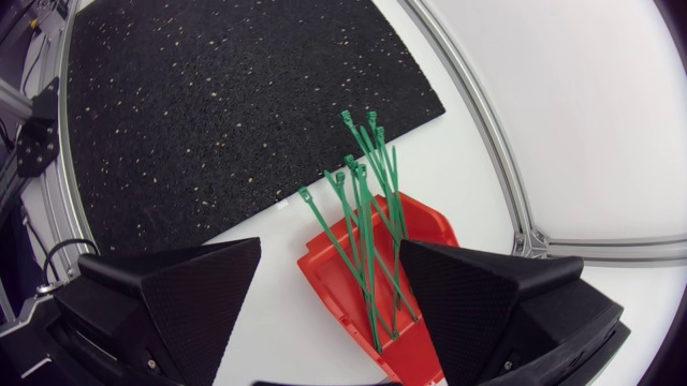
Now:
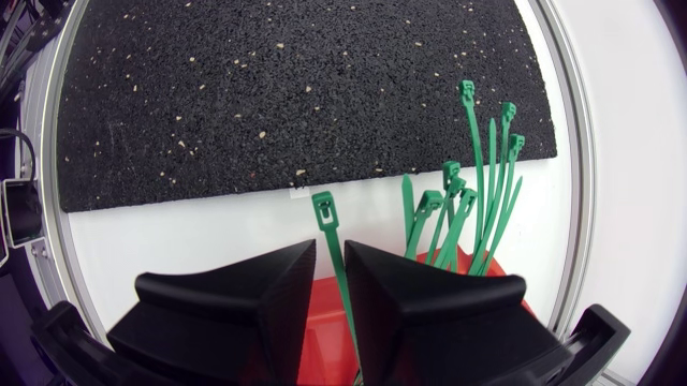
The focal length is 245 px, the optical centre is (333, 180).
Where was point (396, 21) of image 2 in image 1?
[299, 80]
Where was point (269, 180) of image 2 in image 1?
[264, 203]
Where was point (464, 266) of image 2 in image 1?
[384, 203]
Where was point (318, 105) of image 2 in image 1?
[273, 152]
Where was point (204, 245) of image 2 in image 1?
hidden
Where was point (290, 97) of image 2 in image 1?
[257, 153]
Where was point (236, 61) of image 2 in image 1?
[217, 143]
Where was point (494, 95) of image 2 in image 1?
[378, 97]
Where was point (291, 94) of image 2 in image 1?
[257, 152]
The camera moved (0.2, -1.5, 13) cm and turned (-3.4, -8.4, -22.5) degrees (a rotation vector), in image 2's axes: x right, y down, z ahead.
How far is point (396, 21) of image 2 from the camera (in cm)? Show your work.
Match in image 1: (299, 80)
Lens distortion: too large to triangulate
Depth ≈ 17.6 cm
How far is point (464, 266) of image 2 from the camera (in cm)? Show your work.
Match in image 1: (384, 203)
Lens distortion: too large to triangulate
Depth ≈ 13.2 cm
